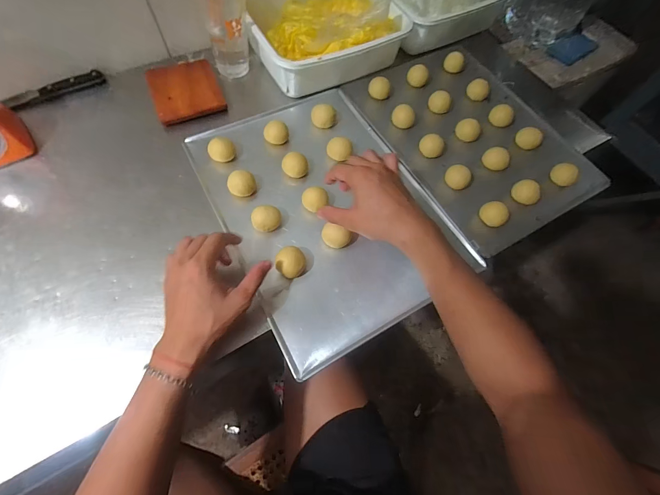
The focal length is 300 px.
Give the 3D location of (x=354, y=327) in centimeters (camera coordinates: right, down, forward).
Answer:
(3.4, 11.1, 41.8)

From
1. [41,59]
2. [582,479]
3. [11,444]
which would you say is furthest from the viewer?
[41,59]

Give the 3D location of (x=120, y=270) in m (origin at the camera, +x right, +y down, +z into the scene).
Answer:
(-0.298, 0.032, 0.429)

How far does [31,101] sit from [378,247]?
2.176ft

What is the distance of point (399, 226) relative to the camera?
35.6 centimetres

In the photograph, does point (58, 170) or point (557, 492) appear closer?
point (557, 492)

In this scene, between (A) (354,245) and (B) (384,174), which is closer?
(B) (384,174)

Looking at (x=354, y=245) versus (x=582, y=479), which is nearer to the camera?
(x=582, y=479)

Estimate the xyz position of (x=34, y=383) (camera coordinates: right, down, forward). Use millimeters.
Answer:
(-348, 160, 357)

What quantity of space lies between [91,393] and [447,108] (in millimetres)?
725

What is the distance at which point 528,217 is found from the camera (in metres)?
0.515

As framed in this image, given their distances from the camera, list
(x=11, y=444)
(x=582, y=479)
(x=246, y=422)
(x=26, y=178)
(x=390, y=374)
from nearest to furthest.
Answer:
(x=582, y=479), (x=11, y=444), (x=26, y=178), (x=246, y=422), (x=390, y=374)

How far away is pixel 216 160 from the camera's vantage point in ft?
1.703

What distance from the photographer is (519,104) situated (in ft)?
2.057

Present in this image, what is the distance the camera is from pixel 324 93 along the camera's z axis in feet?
2.024

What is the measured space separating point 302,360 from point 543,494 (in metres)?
0.267

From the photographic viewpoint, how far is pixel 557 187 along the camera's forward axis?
0.547 meters

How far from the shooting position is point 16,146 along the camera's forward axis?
1.594 ft

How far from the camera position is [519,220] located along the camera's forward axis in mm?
507

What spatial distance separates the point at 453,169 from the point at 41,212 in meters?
0.663

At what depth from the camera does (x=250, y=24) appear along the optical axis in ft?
1.836

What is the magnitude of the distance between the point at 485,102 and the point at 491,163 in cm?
17.7

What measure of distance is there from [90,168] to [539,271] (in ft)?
5.211
